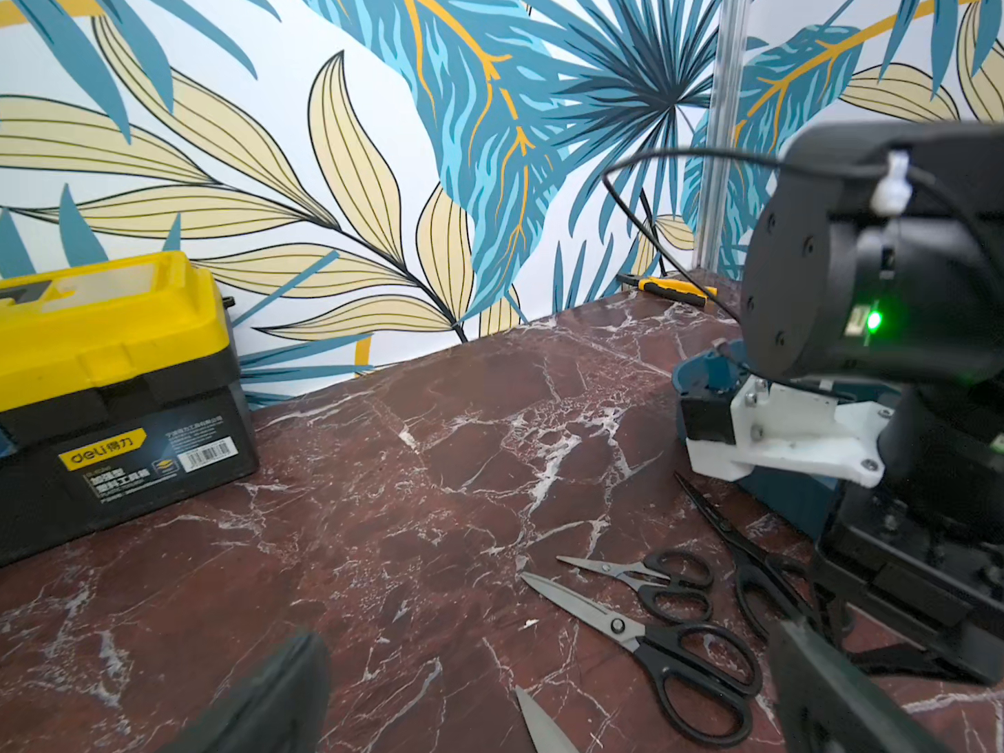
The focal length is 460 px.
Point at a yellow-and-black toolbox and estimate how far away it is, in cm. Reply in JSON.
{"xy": [69, 414], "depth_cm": 34.6}
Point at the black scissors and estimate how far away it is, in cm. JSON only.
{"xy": [762, 569], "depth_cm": 34.6}
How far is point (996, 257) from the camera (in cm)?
11.6
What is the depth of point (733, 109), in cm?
81.6
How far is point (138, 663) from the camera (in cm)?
31.0
